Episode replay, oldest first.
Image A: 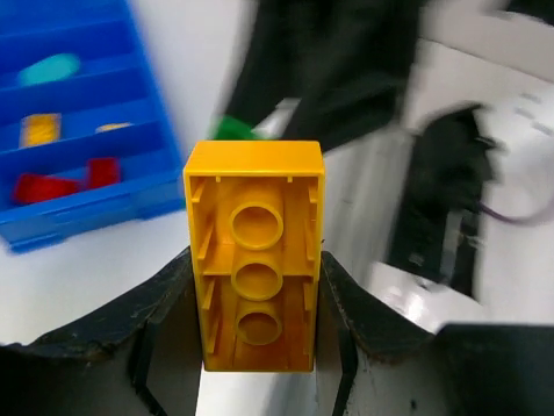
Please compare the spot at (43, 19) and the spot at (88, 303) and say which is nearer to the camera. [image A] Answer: spot at (88, 303)
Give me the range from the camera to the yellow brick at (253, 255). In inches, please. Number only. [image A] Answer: 4.6
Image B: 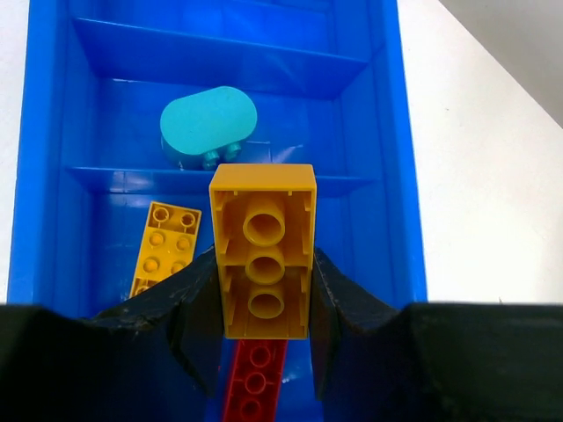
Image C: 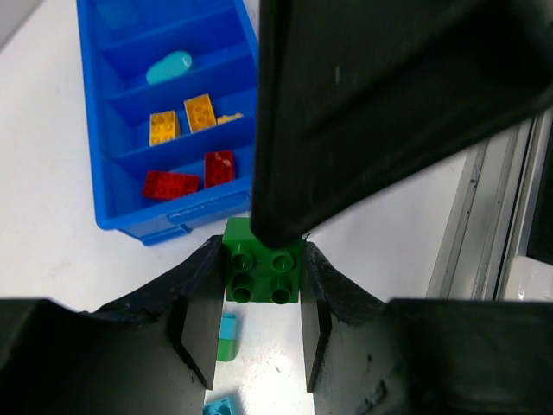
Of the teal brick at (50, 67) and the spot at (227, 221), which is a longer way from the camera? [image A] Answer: teal brick at (50, 67)
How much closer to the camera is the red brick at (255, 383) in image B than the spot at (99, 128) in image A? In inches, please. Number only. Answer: 13.2
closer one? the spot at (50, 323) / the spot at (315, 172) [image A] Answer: spot at (315, 172)
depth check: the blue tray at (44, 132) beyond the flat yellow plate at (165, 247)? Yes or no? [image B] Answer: No.
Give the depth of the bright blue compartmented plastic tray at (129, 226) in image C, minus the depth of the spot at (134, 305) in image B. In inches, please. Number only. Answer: 9.3
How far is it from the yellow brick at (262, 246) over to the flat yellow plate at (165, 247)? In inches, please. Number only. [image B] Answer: 4.7
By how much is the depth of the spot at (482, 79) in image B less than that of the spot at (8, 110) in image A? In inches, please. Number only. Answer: 6.6
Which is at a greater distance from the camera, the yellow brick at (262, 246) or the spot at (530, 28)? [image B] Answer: spot at (530, 28)
